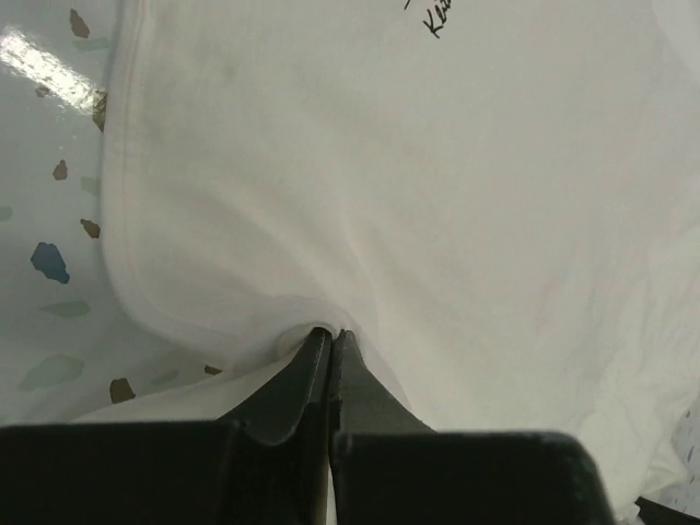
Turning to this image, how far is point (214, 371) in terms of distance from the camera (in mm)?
187

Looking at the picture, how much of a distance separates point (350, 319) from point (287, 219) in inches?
2.46

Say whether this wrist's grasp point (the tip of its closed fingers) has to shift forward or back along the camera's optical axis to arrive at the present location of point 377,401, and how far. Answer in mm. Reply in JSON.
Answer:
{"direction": "back", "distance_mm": 65}

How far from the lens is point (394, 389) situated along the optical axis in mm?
243

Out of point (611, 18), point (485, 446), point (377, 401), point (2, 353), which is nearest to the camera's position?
point (485, 446)

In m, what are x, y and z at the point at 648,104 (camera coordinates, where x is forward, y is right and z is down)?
(0.335, 0.232, -0.129)

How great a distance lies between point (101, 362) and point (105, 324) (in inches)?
0.60

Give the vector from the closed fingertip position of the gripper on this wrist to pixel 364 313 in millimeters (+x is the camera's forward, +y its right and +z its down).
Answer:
(76, 12, 0)

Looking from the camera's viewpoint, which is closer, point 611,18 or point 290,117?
point 290,117

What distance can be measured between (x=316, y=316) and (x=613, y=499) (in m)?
0.403

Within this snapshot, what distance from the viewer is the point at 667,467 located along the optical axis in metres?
0.490

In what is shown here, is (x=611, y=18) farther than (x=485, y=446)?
Yes

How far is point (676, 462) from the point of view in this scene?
0.505 meters

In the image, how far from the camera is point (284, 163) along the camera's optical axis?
7.37 inches

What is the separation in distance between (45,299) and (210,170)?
7.6cm

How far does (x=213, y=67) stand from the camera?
6.55 inches

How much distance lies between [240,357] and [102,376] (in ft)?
0.174

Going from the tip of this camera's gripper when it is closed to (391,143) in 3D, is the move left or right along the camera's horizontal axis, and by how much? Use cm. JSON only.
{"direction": "right", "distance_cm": 2.5}

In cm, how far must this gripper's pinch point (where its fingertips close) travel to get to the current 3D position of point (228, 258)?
6.4

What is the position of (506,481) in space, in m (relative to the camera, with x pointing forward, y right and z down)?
(0.031, 0.011, 0.016)

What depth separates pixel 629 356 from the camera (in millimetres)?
394

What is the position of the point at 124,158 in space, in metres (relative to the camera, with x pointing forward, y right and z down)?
(0.156, -0.086, -0.040)

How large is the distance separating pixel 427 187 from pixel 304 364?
0.508ft

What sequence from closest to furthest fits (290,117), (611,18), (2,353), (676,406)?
(2,353) → (290,117) → (611,18) → (676,406)

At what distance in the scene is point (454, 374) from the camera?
0.271m

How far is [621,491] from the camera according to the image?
1.395ft

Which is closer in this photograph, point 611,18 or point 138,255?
point 138,255
